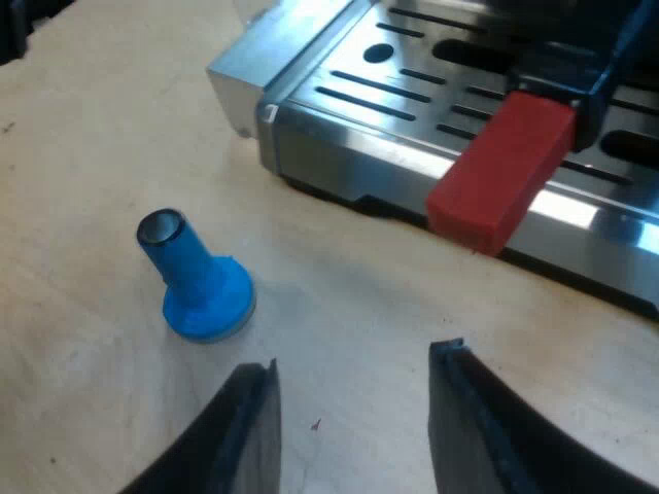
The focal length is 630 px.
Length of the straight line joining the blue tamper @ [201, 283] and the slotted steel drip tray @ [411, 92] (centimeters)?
15.2 cm.
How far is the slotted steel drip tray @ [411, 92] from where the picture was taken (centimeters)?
34.3 cm.
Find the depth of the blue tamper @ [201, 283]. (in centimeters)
32.2 cm.
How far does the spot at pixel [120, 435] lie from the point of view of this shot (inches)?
12.5 in.
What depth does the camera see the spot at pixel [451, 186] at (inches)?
6.6 in.
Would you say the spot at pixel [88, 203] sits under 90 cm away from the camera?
Yes.
